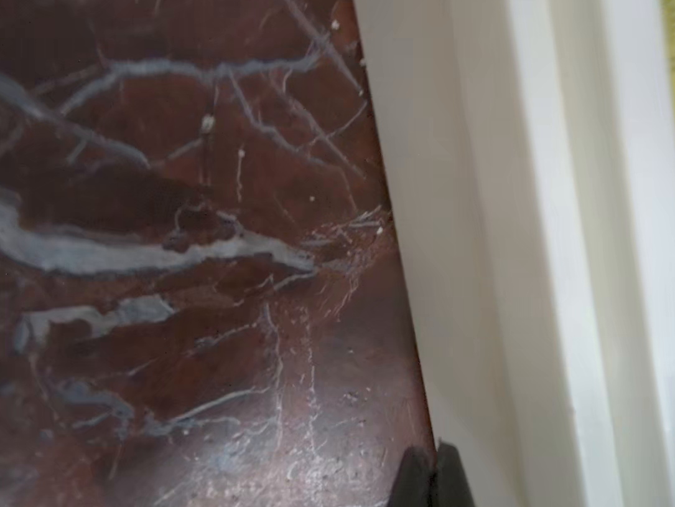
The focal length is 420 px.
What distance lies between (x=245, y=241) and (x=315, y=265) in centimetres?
2.5

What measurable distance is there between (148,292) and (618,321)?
0.439ft

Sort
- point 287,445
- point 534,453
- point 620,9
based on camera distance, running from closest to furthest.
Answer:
point 620,9
point 534,453
point 287,445

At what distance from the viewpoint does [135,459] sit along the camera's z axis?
145 mm

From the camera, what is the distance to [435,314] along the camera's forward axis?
151 millimetres

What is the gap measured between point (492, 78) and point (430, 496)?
0.276ft

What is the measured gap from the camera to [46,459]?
0.457 feet

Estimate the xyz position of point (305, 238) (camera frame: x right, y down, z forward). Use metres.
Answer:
(-0.010, -0.005, 0.158)

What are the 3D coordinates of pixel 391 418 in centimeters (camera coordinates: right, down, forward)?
(2.3, 6.1, 17.0)

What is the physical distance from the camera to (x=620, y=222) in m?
0.084

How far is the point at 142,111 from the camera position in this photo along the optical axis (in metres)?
0.143

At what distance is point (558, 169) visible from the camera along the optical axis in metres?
0.088

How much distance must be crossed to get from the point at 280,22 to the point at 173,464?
0.141 meters

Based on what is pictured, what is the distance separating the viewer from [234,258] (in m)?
0.151

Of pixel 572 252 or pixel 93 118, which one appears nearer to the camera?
pixel 572 252

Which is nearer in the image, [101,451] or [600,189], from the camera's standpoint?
[600,189]

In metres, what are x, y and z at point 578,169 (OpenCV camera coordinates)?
(0.056, -0.019, 0.088)

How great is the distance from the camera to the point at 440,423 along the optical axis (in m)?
0.164

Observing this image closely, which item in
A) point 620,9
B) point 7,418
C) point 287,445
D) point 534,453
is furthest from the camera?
point 287,445

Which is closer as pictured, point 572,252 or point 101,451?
point 572,252

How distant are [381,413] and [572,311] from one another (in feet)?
0.319

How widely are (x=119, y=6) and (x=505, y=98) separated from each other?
0.391 ft

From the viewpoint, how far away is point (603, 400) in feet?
0.307
